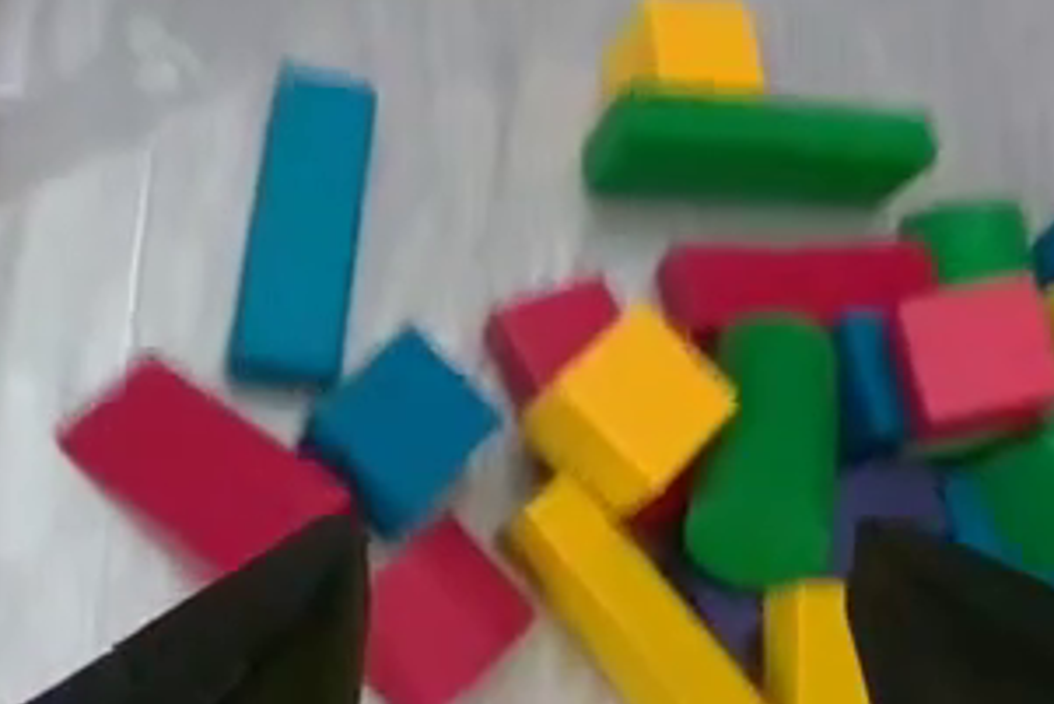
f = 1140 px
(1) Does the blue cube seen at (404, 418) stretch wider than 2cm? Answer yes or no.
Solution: yes
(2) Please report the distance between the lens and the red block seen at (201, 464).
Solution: It's about 23.5cm away.
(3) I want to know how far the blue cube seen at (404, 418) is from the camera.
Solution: I'd estimate 23.5cm.
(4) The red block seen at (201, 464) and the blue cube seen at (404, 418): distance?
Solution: It comes to 4.3cm.
